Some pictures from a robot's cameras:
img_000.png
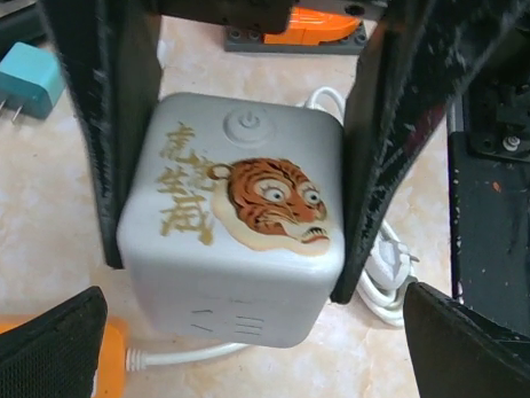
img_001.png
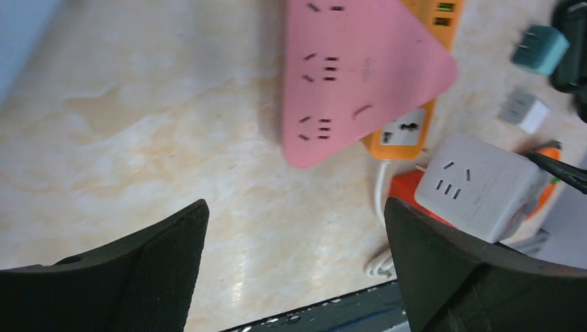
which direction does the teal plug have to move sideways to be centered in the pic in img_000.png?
right
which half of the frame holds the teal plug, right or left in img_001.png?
right
